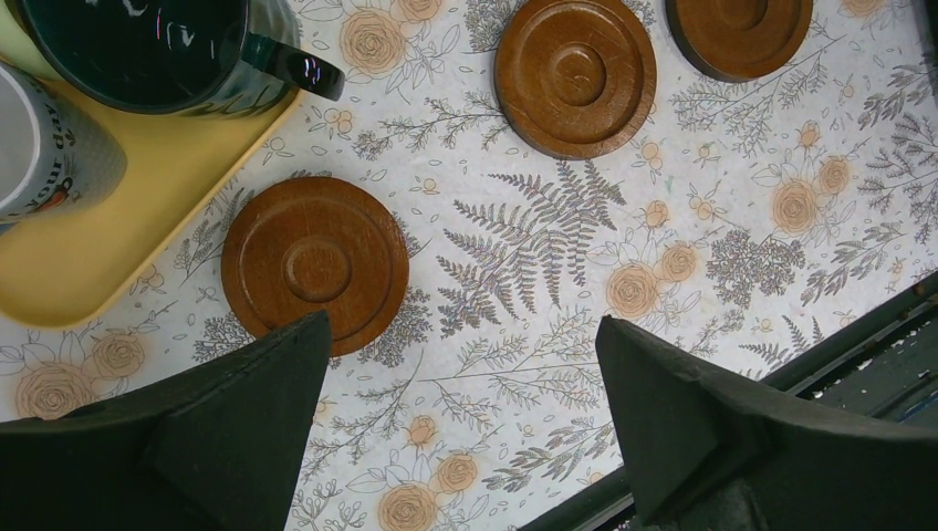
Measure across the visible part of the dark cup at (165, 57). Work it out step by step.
Physical span ≈ 10.6 cm
Edges: (45, 57), (318, 57)
Span in the image = 318 − 45 = 273 px
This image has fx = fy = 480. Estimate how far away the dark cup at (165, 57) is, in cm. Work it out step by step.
Depth = focal length × physical span ÷ span in the image = 480 × 10.6 ÷ 273 = 18.6 cm
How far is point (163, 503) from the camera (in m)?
0.07
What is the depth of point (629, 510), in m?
0.35
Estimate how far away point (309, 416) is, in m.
0.13
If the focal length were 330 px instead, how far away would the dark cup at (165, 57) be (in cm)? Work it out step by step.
Depth = focal length × physical span ÷ span in the image = 330 × 10.6 ÷ 273 = 12.8 cm
